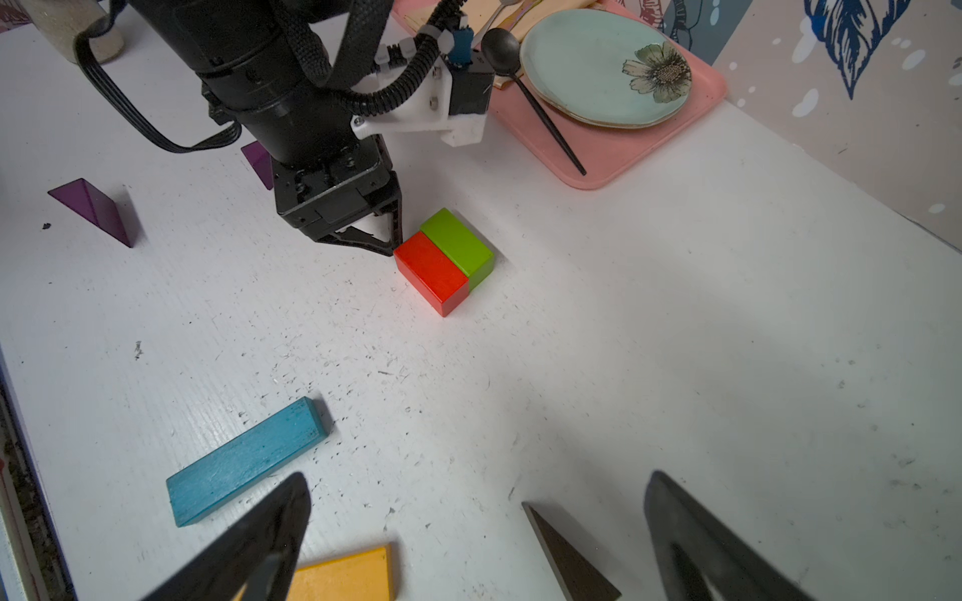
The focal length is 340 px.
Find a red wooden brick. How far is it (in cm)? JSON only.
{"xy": [429, 270], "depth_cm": 26.4}
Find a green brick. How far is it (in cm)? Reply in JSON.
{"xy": [442, 228], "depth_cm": 27.9}
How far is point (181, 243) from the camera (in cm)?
29.5
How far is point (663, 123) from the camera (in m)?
0.382
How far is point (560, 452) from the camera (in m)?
0.243
